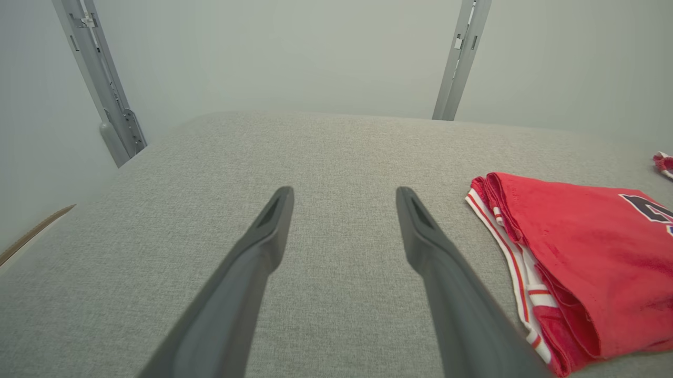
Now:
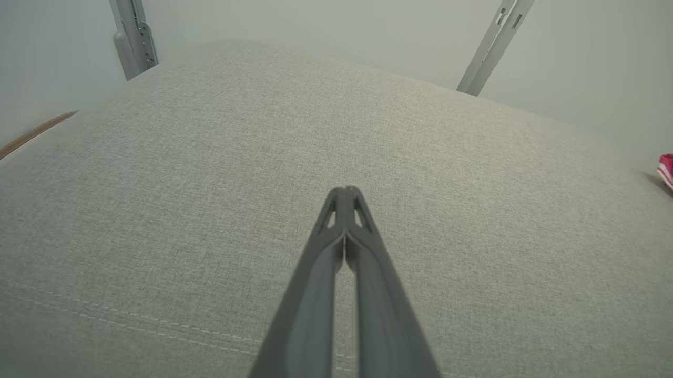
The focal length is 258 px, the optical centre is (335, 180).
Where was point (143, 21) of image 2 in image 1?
[127, 107]
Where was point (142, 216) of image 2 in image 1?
[121, 326]
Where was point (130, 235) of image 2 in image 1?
[110, 350]
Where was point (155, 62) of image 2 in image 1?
[144, 143]
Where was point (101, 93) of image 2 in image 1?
[93, 182]
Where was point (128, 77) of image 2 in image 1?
[118, 165]
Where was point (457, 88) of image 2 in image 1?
[433, 113]
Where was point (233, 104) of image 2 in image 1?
[209, 183]
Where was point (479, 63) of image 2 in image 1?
[448, 87]
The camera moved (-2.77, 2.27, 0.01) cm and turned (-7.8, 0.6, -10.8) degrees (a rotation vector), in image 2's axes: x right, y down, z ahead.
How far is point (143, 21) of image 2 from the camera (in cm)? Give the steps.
Same point in image 1: (127, 107)
Lens distortion: too large to triangulate
Depth ≈ 73.0 cm
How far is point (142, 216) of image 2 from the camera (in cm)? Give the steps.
Same point in image 1: (121, 326)
Lens distortion: too large to triangulate
Depth ≈ 18.2 cm
